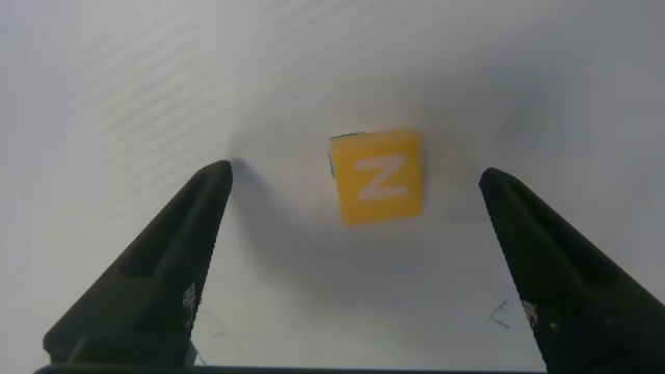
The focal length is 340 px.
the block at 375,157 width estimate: 2.9 cm
